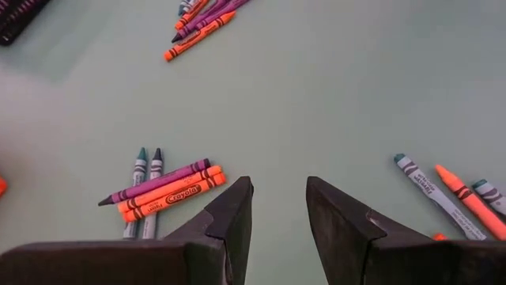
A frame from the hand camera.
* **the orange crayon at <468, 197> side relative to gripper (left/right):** Right
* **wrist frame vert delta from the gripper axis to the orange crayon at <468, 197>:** Down: 3.5 centimetres
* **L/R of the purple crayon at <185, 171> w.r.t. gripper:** Left
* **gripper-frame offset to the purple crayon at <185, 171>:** Left: 6.8 centimetres, down: 3.7 centimetres and forward: 9.3 centimetres
